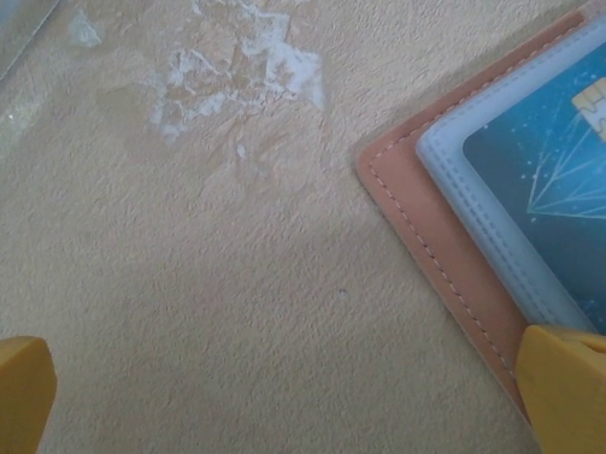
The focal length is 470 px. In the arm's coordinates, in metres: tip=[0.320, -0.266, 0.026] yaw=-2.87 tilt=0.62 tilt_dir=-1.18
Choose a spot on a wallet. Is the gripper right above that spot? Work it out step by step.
Wallet: pixel (392, 171)
Where the gripper would land: (283, 342)
Gap right in the image: about 0.025 m
Gap up in the image: about 0.037 m
Image right, in the arm's axes = (cos(yaw), sin(yaw)) = (cos(-2.87), sin(-2.87)) = (-0.963, -0.268)
Image up, in the arm's axes = (-sin(yaw), cos(yaw)) = (0.268, -0.963)
Move = gap right * image right + gap up * image up = 0.025 * (-0.963, -0.268) + 0.037 * (0.268, -0.963) = (-0.014, -0.042) m
Goal = tip + move = (0.320, -0.266) + (-0.014, -0.042) = (0.306, -0.308) m
Length of the move = sqrt((-0.014)^2 + (-0.042)^2) = 0.044 m
Lined up (within 0.02 m)? 0.044 >= 0.02, so no
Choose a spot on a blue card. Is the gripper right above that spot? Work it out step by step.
Blue card: pixel (571, 159)
Where the gripper would land: (283, 342)
Gap right in the image: about 0.057 m
Gap up in the image: about 0.037 m
Image right, in the arm's axes = (cos(yaw), sin(yaw)) = (cos(-2.87), sin(-2.87)) = (-0.963, -0.268)
Image up, in the arm's axes = (-sin(yaw), cos(yaw)) = (0.268, -0.963)
Move = gap right * image right + gap up * image up = 0.057 * (-0.963, -0.268) + 0.037 * (0.268, -0.963) = (-0.045, -0.051) m
Goal = tip + move = (0.320, -0.266) + (-0.045, -0.051) = (0.275, -0.317) m
Length of the move = sqrt((-0.045)^2 + (-0.051)^2) = 0.068 m
Lined up (within 0.02 m)? 0.068 >= 0.02, so no
